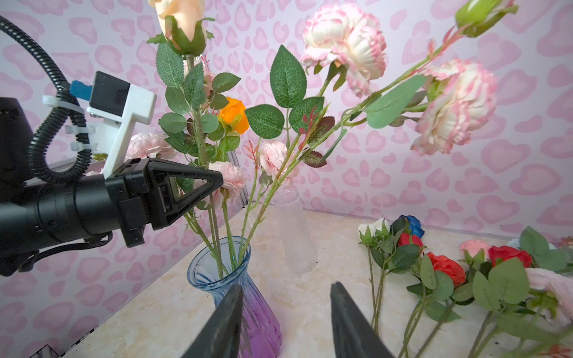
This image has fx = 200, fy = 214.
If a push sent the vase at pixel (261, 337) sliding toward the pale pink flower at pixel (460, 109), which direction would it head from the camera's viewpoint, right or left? right
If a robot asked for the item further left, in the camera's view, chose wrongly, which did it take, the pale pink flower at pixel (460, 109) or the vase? the pale pink flower
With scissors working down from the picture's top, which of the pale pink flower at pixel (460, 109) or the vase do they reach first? the pale pink flower
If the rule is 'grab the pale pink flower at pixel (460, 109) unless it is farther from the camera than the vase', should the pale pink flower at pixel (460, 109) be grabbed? yes
